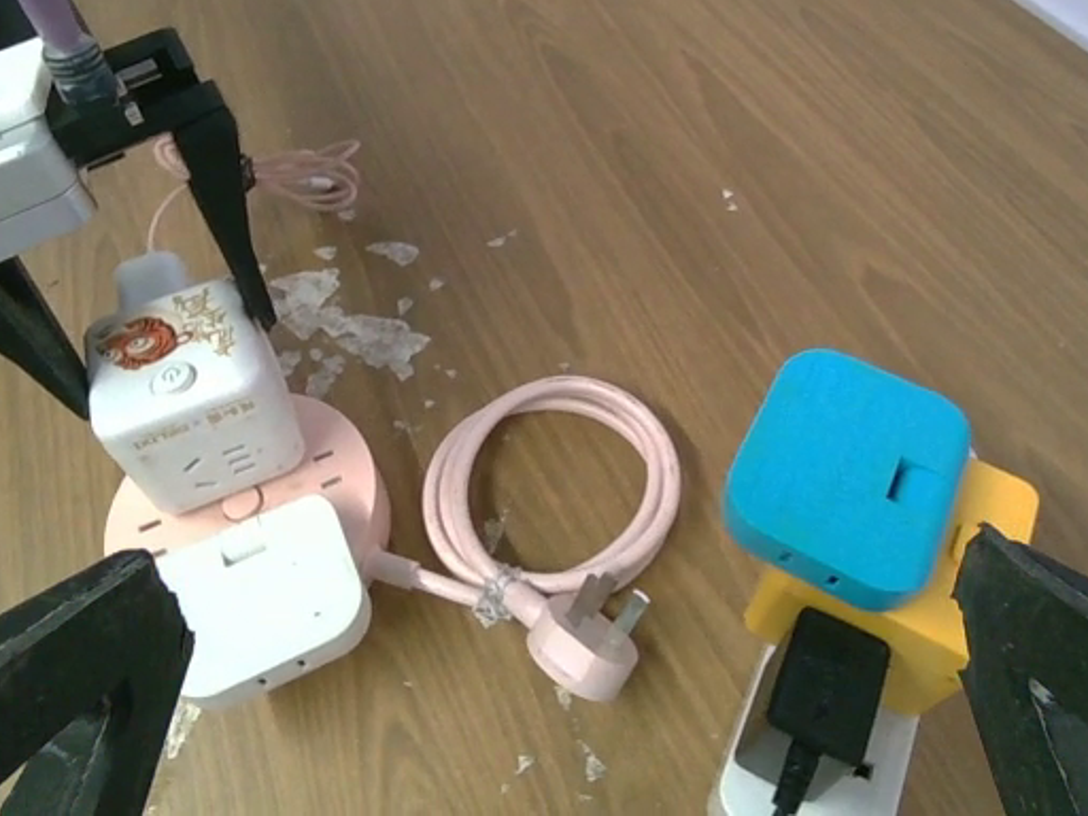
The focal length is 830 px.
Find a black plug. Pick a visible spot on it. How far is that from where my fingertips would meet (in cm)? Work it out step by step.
Where the fingertips would meet: at (570, 595), depth ≈ 9.6 cm
Black plug: at (829, 683), depth ≈ 21.5 cm
Forward = object depth - fingertip depth = 21.5 - 9.6 = 11.9 cm
Right of the fingertips ≈ 6.8 cm
Down from the fingertips ≈ 6.4 cm
Distance = √(forward² + right² + down²) = √(11.9² + 6.8² + 6.4²) = 15.1 cm
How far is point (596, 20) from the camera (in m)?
0.539
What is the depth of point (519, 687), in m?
0.295
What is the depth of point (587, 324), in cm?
39.2
